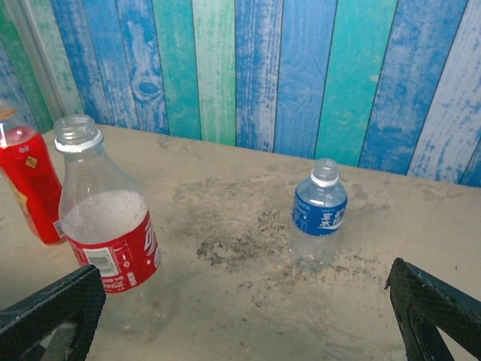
**Question:** Determine if the red bottle at x=27, y=169 is positioned left of the end effector. Yes or no?
**Answer:** Yes

**Question:** Is the red label at x=128, y=259 less than 9.6 centimeters away from the gripper tips or not? Yes or no?
**Answer:** No

**Question:** tcp to the red bottle at x=27, y=169 along the approach axis, how far
Tell me briefly.
**Answer:** 26.9 centimeters along the approach axis.

